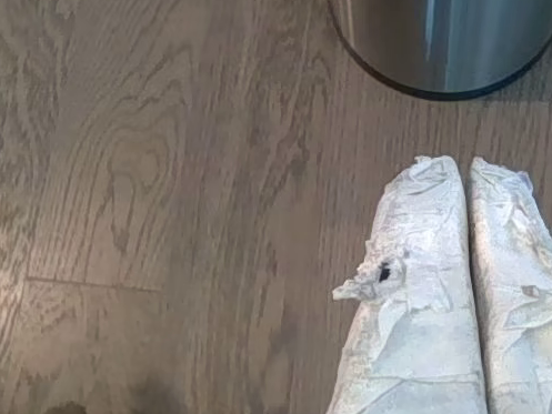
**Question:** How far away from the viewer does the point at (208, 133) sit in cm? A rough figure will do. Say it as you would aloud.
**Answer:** Seventy-three centimetres

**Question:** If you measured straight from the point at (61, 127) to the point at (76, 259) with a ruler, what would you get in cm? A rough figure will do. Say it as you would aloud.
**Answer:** Thirteen centimetres

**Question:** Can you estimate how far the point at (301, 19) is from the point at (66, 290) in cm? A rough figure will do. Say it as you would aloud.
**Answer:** Thirty-five centimetres

